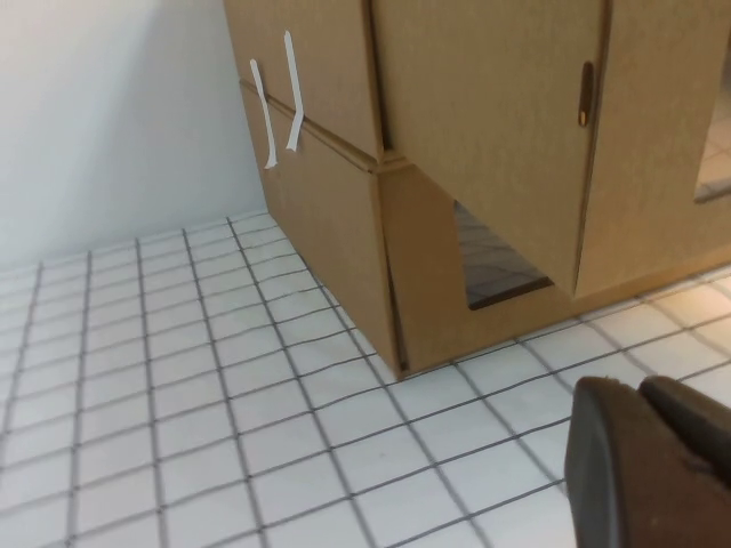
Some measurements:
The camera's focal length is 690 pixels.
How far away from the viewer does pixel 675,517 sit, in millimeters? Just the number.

74

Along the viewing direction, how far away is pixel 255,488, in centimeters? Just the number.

40.3

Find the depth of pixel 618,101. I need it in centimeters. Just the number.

21.3

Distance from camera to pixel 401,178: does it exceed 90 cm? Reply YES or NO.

NO

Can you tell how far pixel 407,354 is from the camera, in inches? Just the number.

18.2

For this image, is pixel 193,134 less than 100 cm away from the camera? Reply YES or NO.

YES

